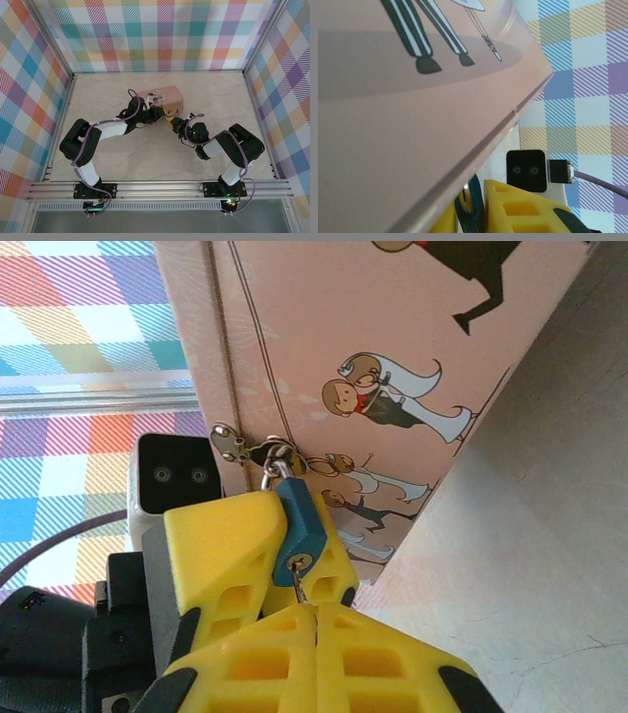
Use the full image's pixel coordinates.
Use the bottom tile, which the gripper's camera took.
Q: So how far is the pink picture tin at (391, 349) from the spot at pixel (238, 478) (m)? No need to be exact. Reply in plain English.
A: Measured in 3D, the distance from the pink picture tin at (391, 349) to the spot at pixel (238, 478) is 0.08 meters.
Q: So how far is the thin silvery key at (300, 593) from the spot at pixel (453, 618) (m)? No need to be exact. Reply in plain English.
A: Measured in 3D, the distance from the thin silvery key at (300, 593) to the spot at pixel (453, 618) is 0.22 meters.
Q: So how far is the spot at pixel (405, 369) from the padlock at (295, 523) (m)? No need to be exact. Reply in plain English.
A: Measured in 3D, the distance from the spot at pixel (405, 369) to the padlock at (295, 523) is 0.05 meters.
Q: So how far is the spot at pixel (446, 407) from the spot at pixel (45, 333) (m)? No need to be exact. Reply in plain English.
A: Measured in 3D, the distance from the spot at pixel (446, 407) to the spot at pixel (45, 333) is 0.75 meters.
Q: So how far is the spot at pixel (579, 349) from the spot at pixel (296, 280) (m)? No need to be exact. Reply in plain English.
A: Measured in 3D, the distance from the spot at pixel (579, 349) to the spot at pixel (296, 280) is 0.14 meters.
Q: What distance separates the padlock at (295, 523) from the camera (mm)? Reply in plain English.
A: The padlock at (295, 523) has a depth from the camera of 110 millimeters.
